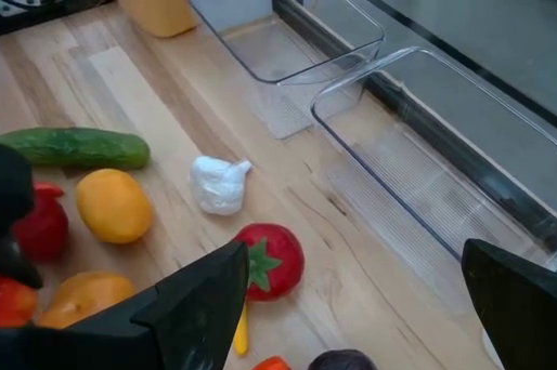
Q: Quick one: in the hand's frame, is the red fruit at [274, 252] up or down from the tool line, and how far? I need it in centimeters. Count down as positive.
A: 8.3
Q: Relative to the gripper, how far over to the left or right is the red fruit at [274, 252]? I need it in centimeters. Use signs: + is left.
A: 5.0
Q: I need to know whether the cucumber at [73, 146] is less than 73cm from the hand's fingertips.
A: Yes.
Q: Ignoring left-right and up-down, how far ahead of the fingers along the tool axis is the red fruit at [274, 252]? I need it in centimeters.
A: 14.9
